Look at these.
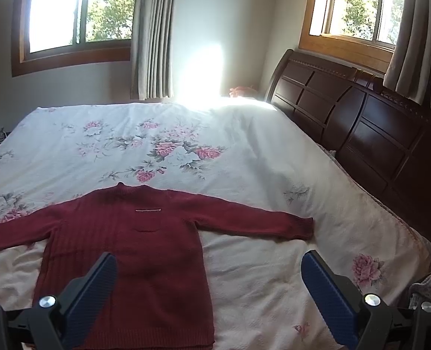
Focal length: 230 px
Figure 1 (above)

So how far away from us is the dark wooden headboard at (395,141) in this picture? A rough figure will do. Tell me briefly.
Depth: 75 centimetres.
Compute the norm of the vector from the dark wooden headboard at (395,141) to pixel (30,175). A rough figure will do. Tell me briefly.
~162 centimetres
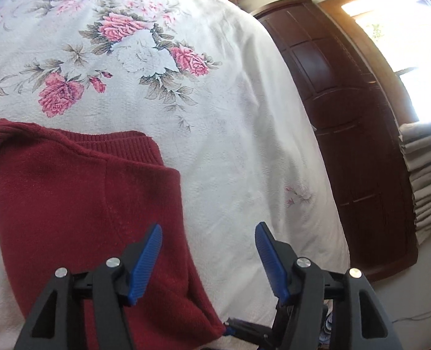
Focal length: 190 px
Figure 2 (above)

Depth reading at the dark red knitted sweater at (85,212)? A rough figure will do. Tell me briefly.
About 15 centimetres from the camera.
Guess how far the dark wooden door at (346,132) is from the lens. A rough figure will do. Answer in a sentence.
It's about 71 centimetres away.
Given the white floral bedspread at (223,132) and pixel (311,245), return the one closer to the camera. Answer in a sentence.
The closer one is the white floral bedspread at (223,132).
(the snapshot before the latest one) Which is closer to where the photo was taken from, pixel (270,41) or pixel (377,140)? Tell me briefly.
Closer: pixel (377,140)
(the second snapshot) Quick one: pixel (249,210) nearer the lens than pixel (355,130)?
Yes
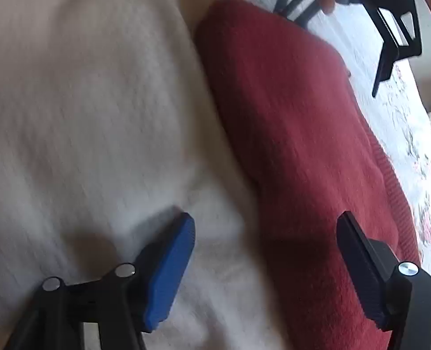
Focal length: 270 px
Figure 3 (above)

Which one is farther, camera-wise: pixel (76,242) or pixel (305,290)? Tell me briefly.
Pixel (305,290), by depth.
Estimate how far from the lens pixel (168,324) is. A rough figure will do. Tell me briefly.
Roughly 10 centimetres.
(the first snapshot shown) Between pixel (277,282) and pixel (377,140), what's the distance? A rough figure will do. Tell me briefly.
Just about 78 centimetres.
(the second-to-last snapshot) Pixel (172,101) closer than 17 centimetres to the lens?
No
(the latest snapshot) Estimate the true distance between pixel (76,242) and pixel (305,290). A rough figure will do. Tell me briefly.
About 12 centimetres apart.
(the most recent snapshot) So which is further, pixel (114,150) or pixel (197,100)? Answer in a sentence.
Pixel (197,100) is the farther one.
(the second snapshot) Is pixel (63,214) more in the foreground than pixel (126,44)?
Yes
